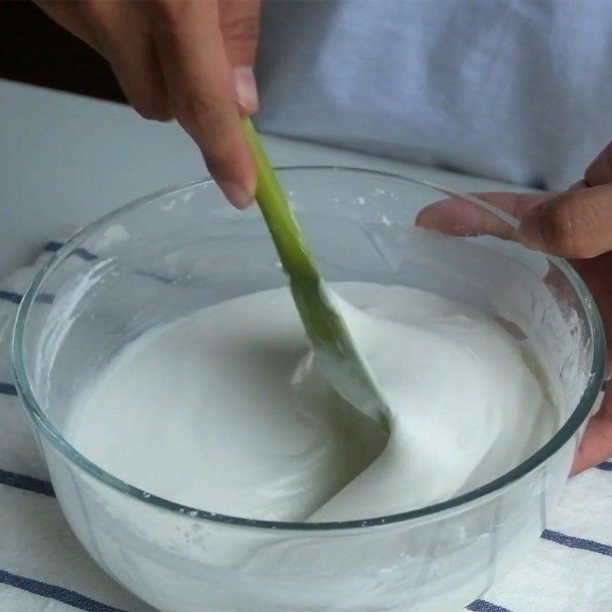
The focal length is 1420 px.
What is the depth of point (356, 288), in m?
0.71
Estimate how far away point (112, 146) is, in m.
0.85
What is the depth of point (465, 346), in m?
0.65
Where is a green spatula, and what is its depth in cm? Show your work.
Pixel: (314, 294)
Edges: (242, 120), (387, 430)
Span in the image = sqrt((387 - 242)^2 + (430 - 120)^2) = 342 px
Actual span ≈ 14.5 cm
Distance from the camera = focal length * actual span / span in the image = 1420 * 14.5 / 342 = 60.2 cm
